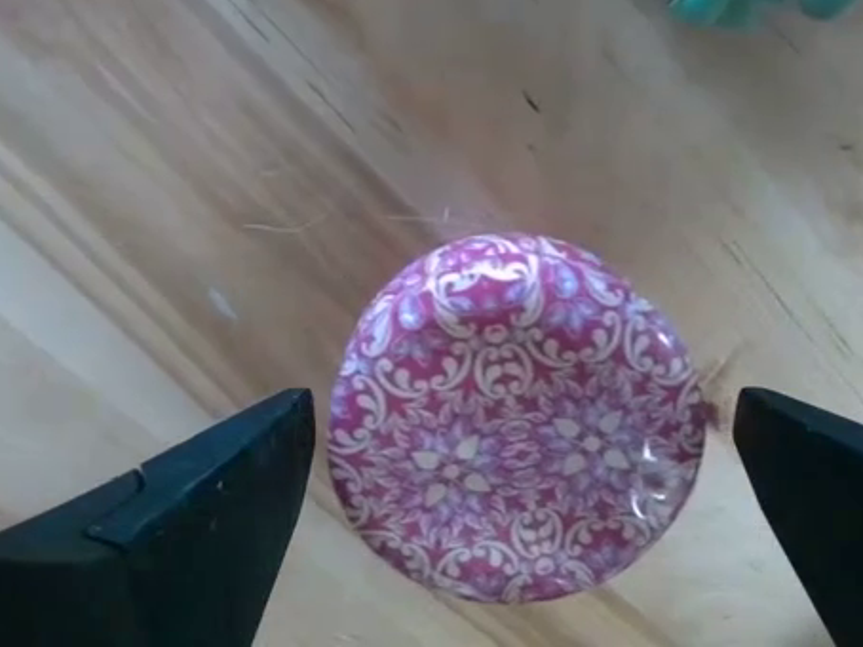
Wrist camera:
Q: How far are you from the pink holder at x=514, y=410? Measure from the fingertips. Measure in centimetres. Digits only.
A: 1.3
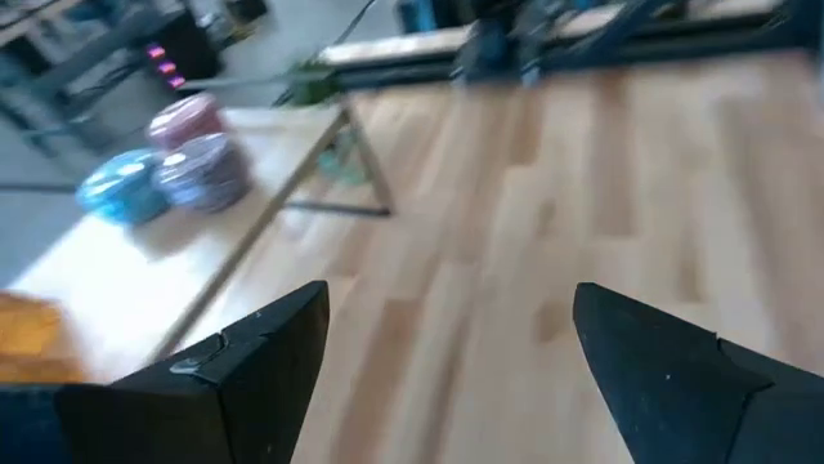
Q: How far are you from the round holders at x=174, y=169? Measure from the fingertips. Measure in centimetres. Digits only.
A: 29.2
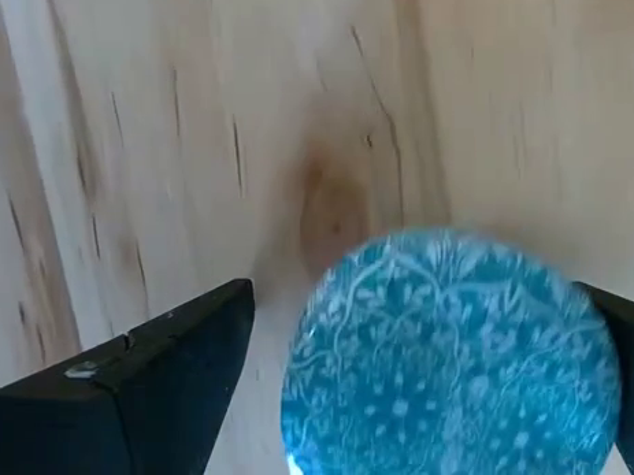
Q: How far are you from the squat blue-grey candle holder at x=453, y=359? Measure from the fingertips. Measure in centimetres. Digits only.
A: 3.7
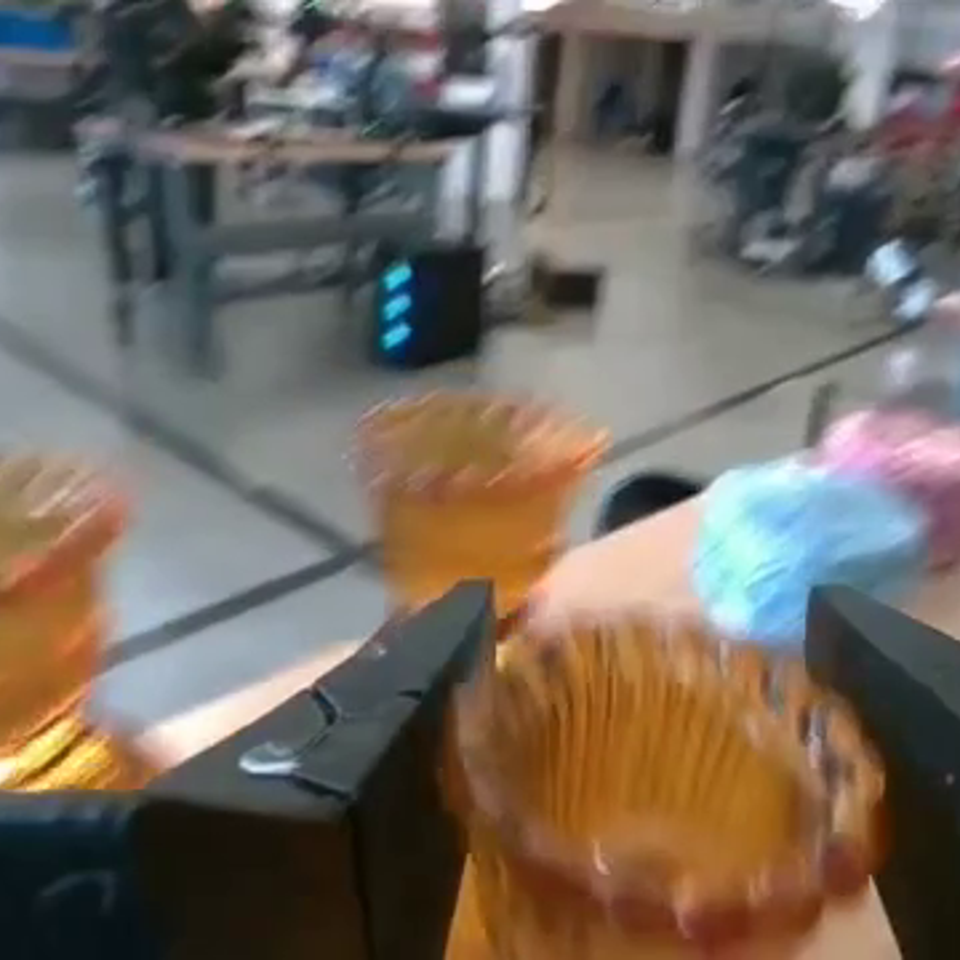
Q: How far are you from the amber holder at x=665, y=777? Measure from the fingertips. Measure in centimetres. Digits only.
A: 2.0
